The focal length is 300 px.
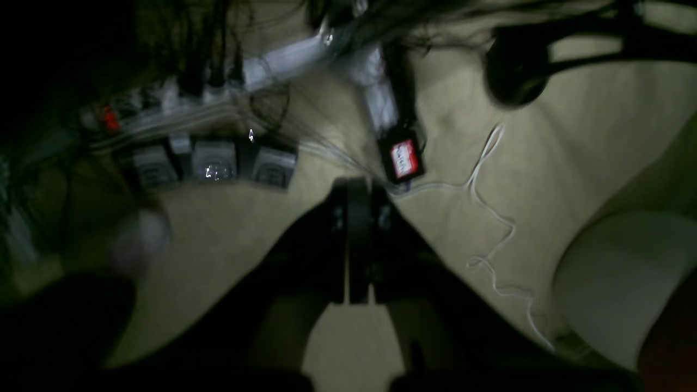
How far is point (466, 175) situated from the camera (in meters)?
0.22
